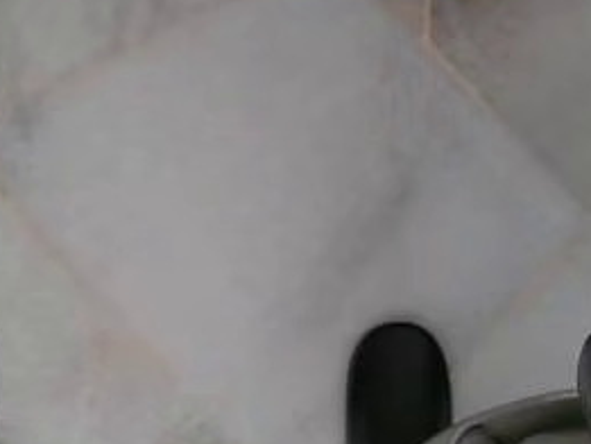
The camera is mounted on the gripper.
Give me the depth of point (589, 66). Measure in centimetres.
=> About 64.5 cm.
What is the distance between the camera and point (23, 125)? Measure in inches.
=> About 25.6 in.
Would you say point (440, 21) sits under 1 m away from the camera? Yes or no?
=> Yes.
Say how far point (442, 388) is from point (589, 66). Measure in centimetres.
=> About 24.1 cm.
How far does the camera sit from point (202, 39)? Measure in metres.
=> About 0.650 m.
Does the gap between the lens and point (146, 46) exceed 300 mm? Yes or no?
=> Yes.
